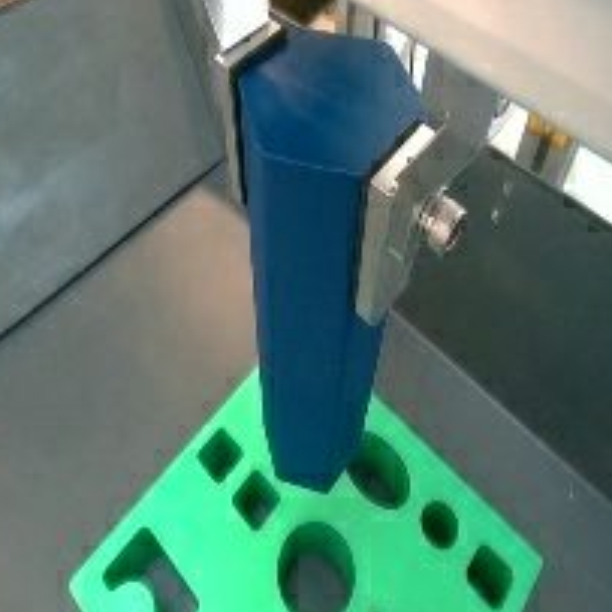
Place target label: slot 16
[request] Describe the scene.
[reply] A gripper with metal jaws holds a long blue hexagonal block upright. Below it is a bright green board with holes of various shapes, including round and square ones. The surroundings are mostly grey, with some brighter areas in the background.
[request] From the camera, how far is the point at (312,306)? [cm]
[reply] 14.2
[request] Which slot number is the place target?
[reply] The place target is slot 16.
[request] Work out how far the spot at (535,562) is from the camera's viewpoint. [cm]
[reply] 31.9
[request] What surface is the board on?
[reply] It is on a plain, dark grey surface.
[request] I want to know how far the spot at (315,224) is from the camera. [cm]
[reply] 12.5
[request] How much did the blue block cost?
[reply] Can't tell from the photo.
